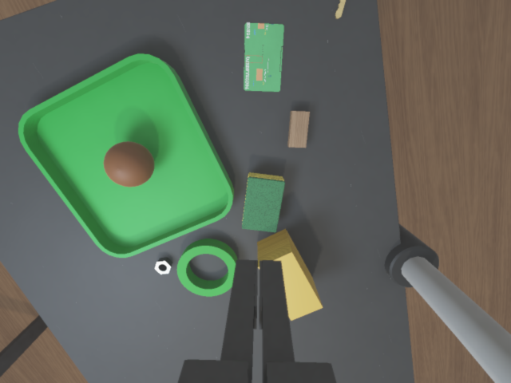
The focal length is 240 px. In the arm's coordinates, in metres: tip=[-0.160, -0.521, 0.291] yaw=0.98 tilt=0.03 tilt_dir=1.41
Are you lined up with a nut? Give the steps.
Nut: pixel (162, 268)
Where the gripper would land: (255, 166)
Error right in the image ≈ -0.173 m
Error up in the image ≈ -0.193 m
Image right, in the arm's axes = (cos(yaw), sin(yaw)) = (cos(0.98), sin(0.98)) = (0.557, 0.830)
Image up, in the arm's axes = (-sin(yaw), cos(yaw)) = (-0.830, 0.557)
Move = error right * image right + error up * image up = -0.173 * (0.557, 0.830) + (-0.193) * (-0.830, 0.557) = (0.064, -0.251) m
Goal = tip + move = (-0.160, -0.521) + (0.064, -0.251) = (-0.096, -0.772) m
Length of the move = sqrt(0.064^2 + (-0.251)^2) = 0.259 m
Lined up (within 0.02 m)? 0.259 >= 0.02, so no
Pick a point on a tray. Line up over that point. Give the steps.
Tray: pixel (143, 118)
Where the gripper would land: (255, 166)
Error right in the image ≈ -0.171 m
Error up in the image ≈ 0.076 m
Image right, in the arm's axes = (cos(yaw), sin(yaw)) = (cos(0.98), sin(0.98)) = (0.557, 0.830)
Image up, in the arm's axes = (-sin(yaw), cos(yaw)) = (-0.830, 0.557)
Move = error right * image right + error up * image up = -0.171 * (0.557, 0.830) + 0.076 * (-0.830, 0.557) = (-0.158, -0.100) m
Goal = tip + move = (-0.160, -0.521) + (-0.158, -0.100) = (-0.318, -0.621) m
Length of the move = sqrt((-0.158)^2 + (-0.100)^2) = 0.187 m
Lined up before the move (within 0.02 m)? 0.187 >= 0.02, so no
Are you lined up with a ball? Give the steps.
Ball: pixel (128, 163)
Where the gripper would land: (255, 166)
Error right in the image ≈ -0.171 m
Error up in the image ≈ 0.019 m
Image right, in the arm's axes = (cos(yaw), sin(yaw)) = (cos(0.98), sin(0.98)) = (0.557, 0.830)
Image up, in the arm's axes = (-sin(yaw), cos(yaw)) = (-0.830, 0.557)
Move = error right * image right + error up * image up = -0.171 * (0.557, 0.830) + 0.019 * (-0.830, 0.557) = (-0.111, -0.131) m
Goal = tip + move = (-0.160, -0.521) + (-0.111, -0.131) = (-0.271, -0.652) m
Length of the move = sqrt((-0.111)^2 + (-0.131)^2) = 0.172 m
Lined up (within 0.02 m)? 0.172 >= 0.02, so no
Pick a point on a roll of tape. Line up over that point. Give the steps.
Roll of tape: pixel (199, 282)
Where the gripper would land: (255, 166)
Error right in the image ≈ -0.105 m
Error up in the image ≈ -0.219 m
Image right, in the arm's axes = (cos(yaw), sin(yaw)) = (cos(0.98), sin(0.98)) = (0.557, 0.830)
Image up, in the arm's axes = (-sin(yaw), cos(yaw)) = (-0.830, 0.557)
Move = error right * image right + error up * image up = -0.105 * (0.557, 0.830) + (-0.219) * (-0.830, 0.557) = (0.123, -0.209) m
Goal = tip + move = (-0.160, -0.521) + (0.123, -0.209) = (-0.037, -0.730) m
Length of the move = sqrt(0.123^2 + (-0.209)^2) = 0.243 m
Lined up before the move (within 0.02 m)? 0.243 >= 0.02, so no
